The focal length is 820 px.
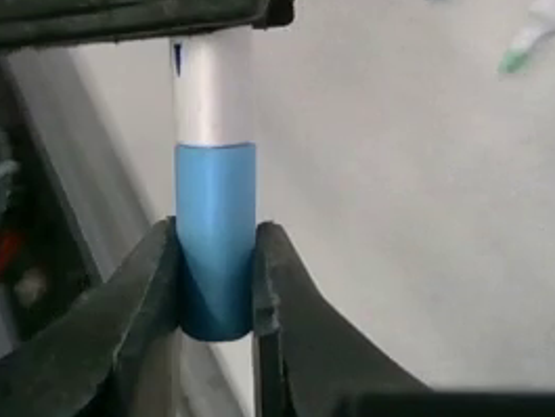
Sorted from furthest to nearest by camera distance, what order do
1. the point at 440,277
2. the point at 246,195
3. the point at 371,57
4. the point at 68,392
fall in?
the point at 371,57, the point at 440,277, the point at 246,195, the point at 68,392

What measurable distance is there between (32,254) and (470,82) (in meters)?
0.29

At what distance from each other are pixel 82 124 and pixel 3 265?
0.339 ft

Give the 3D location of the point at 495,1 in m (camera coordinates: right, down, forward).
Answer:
(0.071, -0.068, 0.266)

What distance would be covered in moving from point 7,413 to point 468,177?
217 mm

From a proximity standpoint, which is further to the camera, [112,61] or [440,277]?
[112,61]

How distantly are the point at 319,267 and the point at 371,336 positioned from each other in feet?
0.12

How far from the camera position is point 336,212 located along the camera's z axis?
0.31 meters

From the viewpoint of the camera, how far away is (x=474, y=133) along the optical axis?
0.878 ft

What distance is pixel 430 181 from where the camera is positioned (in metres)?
0.28

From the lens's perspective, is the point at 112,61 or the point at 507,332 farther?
the point at 112,61

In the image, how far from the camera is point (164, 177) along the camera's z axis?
0.39 metres

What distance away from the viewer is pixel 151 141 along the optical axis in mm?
402

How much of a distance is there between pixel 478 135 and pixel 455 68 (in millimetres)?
25

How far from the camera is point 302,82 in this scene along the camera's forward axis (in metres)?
0.33

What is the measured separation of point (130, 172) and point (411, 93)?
17.7 cm

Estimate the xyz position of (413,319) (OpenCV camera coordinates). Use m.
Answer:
(0.045, 0.037, 0.280)

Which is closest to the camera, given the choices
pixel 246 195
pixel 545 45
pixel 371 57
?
pixel 246 195

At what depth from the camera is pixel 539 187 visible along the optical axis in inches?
9.81

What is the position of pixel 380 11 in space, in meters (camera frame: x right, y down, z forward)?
(0.038, -0.073, 0.301)

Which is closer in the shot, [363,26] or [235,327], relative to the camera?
[235,327]

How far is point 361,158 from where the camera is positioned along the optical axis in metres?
0.30

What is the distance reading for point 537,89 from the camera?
25.2cm
